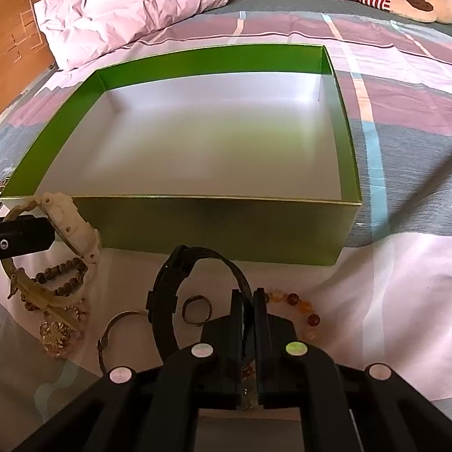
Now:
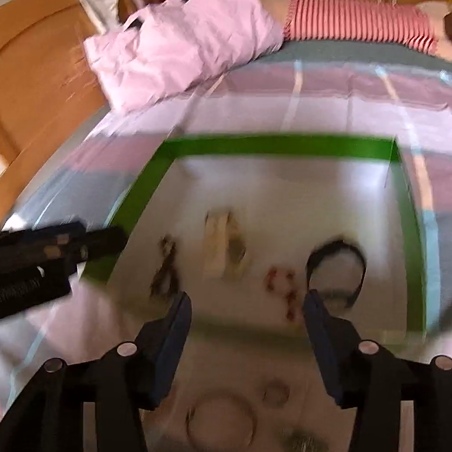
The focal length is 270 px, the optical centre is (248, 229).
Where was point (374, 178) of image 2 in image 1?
[306, 92]
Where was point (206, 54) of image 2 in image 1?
[150, 7]
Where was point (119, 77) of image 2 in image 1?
[65, 34]
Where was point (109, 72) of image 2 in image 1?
[56, 31]
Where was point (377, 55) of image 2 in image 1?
[326, 7]
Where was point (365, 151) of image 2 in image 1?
[295, 63]
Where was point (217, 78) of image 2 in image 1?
[160, 30]
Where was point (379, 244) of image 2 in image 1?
[312, 148]
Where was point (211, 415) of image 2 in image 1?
[127, 338]
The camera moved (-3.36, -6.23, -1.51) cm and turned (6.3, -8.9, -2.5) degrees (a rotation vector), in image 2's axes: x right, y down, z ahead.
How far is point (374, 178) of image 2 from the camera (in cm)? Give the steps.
Match in image 1: (306, 92)
Lens distortion: too large to triangulate
Estimated depth ≈ 28.9 cm
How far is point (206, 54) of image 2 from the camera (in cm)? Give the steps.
Match in image 1: (150, 7)
Lens distortion: too large to triangulate
Estimated depth ≈ 56.2 cm
